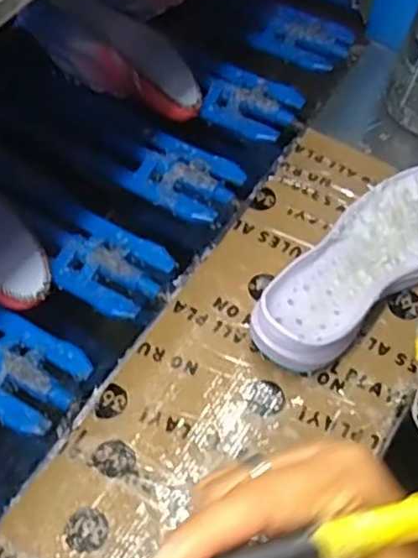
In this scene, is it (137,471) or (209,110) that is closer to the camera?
(137,471)

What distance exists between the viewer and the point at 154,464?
521 mm

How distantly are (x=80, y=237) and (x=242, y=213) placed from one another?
0.17 metres

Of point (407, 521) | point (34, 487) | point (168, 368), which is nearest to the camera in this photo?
point (407, 521)

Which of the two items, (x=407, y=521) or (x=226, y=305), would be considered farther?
(x=226, y=305)

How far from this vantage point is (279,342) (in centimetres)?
53.2

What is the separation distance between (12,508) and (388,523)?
1.262 feet

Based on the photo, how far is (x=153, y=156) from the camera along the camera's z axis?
0.74 metres

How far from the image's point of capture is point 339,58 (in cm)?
86.6

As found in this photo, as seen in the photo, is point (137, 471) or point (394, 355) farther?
point (394, 355)

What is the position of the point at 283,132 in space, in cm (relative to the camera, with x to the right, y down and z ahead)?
(9.0, -17.5, 78.6)

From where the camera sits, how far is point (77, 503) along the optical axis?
0.50 meters

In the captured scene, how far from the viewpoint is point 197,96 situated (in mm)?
779

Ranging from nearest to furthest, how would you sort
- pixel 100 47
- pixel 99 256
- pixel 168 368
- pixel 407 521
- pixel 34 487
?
pixel 407 521
pixel 34 487
pixel 168 368
pixel 99 256
pixel 100 47

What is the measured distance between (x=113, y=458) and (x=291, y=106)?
49.3 centimetres

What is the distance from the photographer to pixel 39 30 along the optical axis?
78.5cm

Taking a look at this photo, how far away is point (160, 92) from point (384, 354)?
39.9 centimetres

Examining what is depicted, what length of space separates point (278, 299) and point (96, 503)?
9.25 inches

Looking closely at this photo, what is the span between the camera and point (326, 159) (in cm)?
70.3

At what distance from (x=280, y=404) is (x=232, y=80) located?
45.1 cm

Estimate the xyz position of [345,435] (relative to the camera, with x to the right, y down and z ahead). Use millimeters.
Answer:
(118, 135, 539)

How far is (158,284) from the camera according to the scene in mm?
663

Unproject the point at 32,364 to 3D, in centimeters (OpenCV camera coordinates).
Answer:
(-16.6, 8.1, 60.1)
